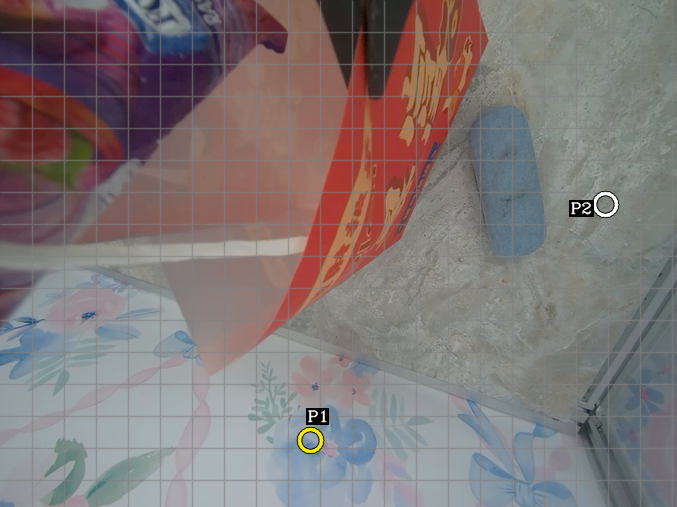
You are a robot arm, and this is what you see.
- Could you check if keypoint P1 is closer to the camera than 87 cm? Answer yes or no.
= Yes
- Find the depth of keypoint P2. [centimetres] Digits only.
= 29.2
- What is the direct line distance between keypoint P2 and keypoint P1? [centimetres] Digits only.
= 47.9
